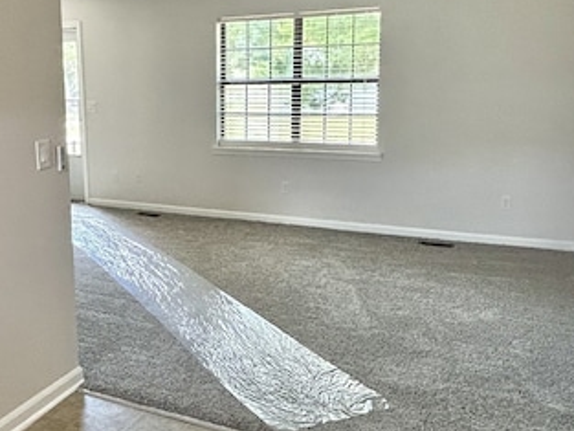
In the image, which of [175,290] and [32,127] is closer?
[32,127]

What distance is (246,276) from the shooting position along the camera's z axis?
15.0ft

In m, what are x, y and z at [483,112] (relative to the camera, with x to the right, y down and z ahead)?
(1.60, -0.87, 5.36)

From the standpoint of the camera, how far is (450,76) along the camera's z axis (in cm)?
538

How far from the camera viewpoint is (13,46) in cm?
227

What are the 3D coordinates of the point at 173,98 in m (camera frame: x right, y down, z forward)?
(-1.22, -1.25, 6.31)

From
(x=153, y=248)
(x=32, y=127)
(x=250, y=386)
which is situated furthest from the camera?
(x=153, y=248)

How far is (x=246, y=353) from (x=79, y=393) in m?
0.91

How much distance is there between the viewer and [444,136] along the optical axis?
5508 millimetres

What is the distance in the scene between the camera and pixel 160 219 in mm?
6295

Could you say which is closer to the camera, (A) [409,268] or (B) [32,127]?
(B) [32,127]

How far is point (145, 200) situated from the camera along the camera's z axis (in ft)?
22.0

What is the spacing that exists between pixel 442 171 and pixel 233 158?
6.56 ft

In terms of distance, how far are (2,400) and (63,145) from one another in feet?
3.63

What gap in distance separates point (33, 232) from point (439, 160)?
12.9 feet

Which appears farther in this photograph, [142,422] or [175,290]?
[175,290]

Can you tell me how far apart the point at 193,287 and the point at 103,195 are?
122 inches

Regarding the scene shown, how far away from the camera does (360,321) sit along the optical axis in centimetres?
381

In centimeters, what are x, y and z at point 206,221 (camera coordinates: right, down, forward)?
(-85, 5, 625)

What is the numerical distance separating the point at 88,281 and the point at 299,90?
278cm

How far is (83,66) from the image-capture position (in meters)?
6.58

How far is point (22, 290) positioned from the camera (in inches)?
96.9

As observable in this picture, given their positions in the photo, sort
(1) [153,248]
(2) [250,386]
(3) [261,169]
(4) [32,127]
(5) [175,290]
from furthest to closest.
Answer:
(3) [261,169] > (1) [153,248] > (5) [175,290] > (2) [250,386] > (4) [32,127]
